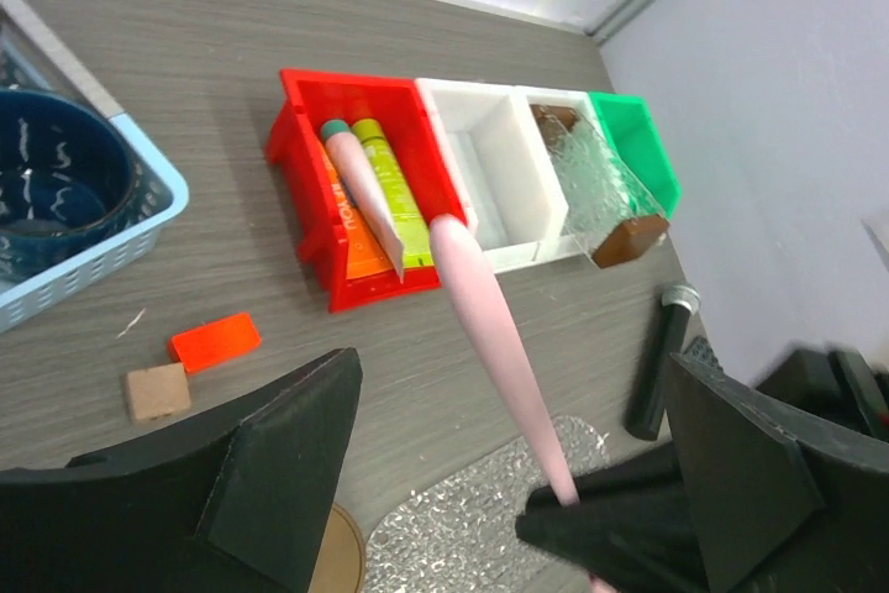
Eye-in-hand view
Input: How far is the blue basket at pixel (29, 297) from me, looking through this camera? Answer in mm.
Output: 279
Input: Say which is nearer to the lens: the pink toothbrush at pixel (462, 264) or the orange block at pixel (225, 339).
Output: pink toothbrush
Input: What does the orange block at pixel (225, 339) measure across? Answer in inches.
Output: 1.1
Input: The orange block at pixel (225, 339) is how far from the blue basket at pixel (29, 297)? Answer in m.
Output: 0.107
